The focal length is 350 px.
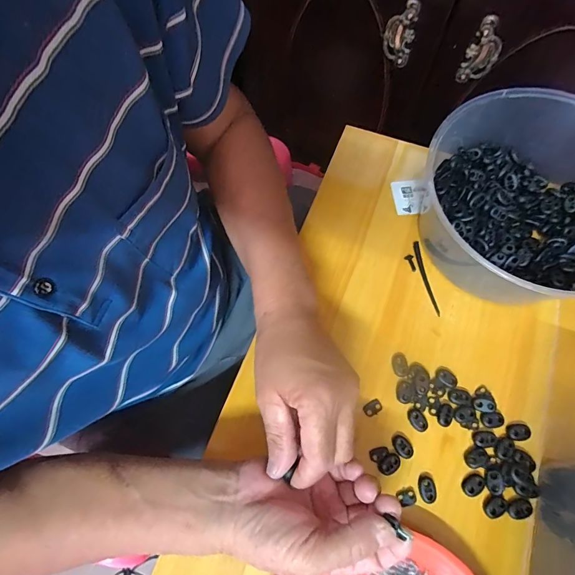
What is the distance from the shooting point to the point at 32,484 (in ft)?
0.947

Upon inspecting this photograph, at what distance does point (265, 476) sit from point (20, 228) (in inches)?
8.81

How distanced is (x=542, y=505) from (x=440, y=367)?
5.69 inches

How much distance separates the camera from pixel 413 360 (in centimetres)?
37.0

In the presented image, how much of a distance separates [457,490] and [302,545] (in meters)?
0.179

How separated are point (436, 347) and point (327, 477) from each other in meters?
0.177

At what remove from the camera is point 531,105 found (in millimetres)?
381

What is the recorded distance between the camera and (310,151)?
2.501 ft

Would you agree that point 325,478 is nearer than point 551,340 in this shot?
Yes

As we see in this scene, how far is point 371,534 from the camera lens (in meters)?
0.232

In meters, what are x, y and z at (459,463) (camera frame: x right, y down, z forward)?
(0.162, 0.166, 0.334)

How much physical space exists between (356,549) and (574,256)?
1.214ft

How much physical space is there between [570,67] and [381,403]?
0.494 meters

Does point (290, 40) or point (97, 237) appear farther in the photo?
point (290, 40)

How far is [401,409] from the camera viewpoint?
351 mm

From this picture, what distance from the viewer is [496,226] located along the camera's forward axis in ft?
1.319

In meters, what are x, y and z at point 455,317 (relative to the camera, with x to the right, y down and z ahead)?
(0.183, 0.032, 0.384)

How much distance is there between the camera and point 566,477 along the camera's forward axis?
0.316 meters

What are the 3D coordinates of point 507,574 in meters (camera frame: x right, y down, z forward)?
(0.188, 0.244, 0.301)

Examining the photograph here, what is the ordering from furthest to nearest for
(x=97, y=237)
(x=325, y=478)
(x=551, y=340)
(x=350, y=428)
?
(x=551, y=340) → (x=325, y=478) → (x=350, y=428) → (x=97, y=237)

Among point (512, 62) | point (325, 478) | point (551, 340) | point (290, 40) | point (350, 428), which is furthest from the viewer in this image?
point (290, 40)

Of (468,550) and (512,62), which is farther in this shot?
(512,62)

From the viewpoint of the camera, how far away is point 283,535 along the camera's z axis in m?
0.230
